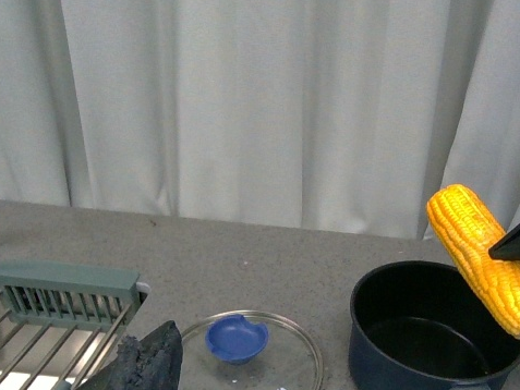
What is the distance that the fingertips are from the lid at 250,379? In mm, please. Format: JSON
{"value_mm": 374}
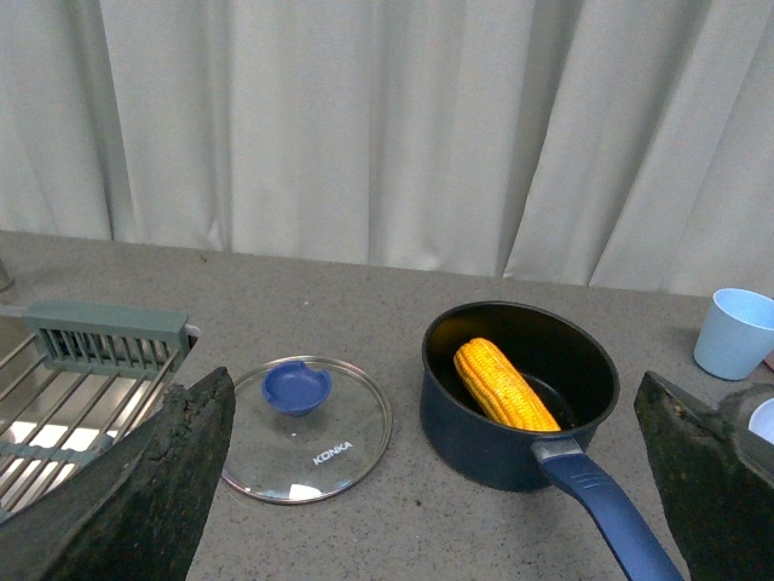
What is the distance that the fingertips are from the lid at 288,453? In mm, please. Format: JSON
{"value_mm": 363}
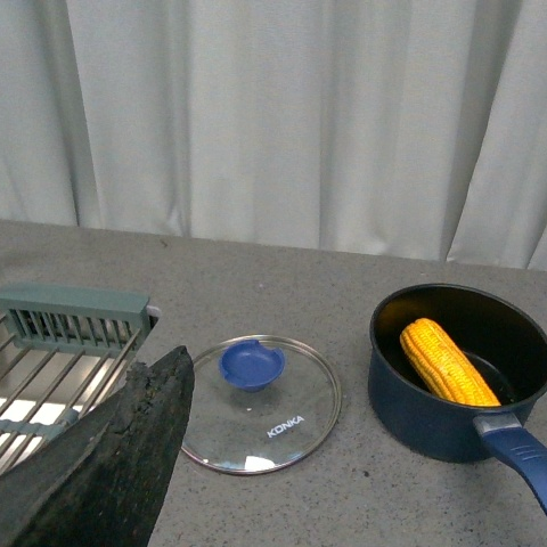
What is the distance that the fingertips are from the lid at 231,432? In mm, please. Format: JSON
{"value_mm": 361}
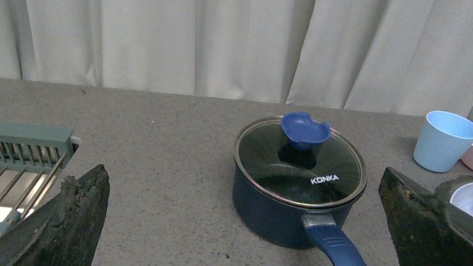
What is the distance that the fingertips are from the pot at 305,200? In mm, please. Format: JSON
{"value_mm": 285}
